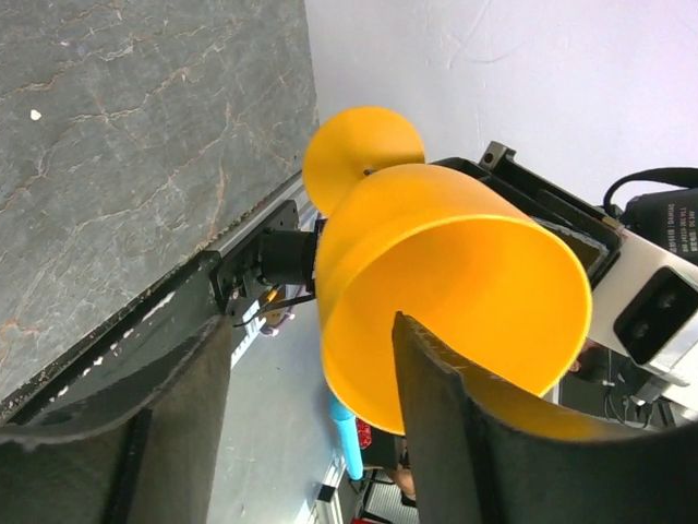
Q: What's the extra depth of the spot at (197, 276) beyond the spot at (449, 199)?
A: approximately 12.1 inches
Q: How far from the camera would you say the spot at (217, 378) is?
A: approximately 4.9 inches
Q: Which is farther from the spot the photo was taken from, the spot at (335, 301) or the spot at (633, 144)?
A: the spot at (633, 144)
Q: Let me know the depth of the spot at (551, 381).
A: approximately 6.1 inches
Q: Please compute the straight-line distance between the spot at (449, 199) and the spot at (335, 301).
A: approximately 1.7 inches
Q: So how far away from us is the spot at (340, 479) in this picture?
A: approximately 35.5 inches
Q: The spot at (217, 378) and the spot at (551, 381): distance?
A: approximately 4.2 inches
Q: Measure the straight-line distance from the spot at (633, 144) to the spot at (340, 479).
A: approximately 29.2 inches
